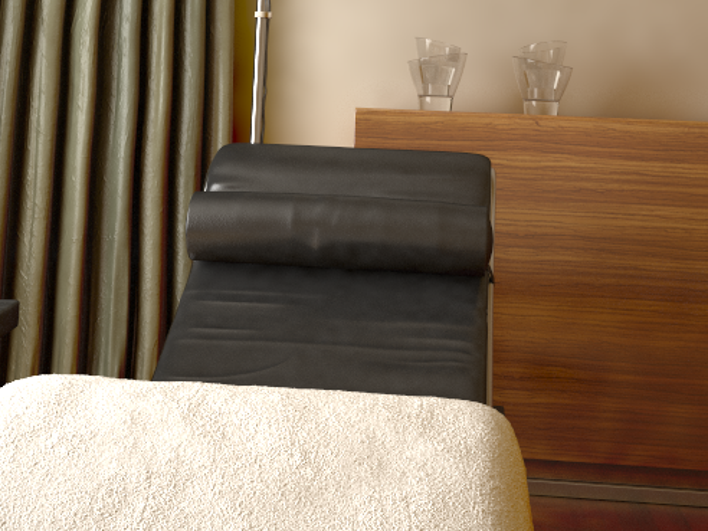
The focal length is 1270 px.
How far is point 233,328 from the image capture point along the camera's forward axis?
2.30 m

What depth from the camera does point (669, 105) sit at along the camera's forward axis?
11.3 feet

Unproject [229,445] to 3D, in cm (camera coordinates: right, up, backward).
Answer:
(-13, -18, -136)

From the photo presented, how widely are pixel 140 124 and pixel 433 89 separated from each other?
755mm

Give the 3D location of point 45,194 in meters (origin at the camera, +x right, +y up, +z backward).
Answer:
(-0.75, 0.17, -3.09)

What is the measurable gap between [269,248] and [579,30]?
147cm

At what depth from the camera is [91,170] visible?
10.5 feet

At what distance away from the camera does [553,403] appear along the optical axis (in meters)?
3.11

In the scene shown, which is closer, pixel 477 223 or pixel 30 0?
pixel 477 223

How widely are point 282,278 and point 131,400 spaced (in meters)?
0.99

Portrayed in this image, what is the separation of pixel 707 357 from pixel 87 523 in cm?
211

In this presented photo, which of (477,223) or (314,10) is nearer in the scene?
(477,223)

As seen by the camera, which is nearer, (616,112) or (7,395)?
(7,395)

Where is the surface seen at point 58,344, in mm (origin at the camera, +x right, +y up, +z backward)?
(-719, -187, -3168)

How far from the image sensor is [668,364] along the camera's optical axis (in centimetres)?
307

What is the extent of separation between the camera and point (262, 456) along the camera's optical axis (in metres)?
1.34

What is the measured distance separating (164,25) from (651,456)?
158cm

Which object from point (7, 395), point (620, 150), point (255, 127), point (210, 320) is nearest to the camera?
point (7, 395)

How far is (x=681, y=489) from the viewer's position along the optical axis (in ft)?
10.2

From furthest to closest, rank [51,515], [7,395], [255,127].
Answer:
[255,127], [7,395], [51,515]

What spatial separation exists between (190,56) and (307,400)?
6.37 feet

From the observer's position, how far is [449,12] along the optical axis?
137 inches

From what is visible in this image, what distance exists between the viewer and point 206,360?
2236 mm
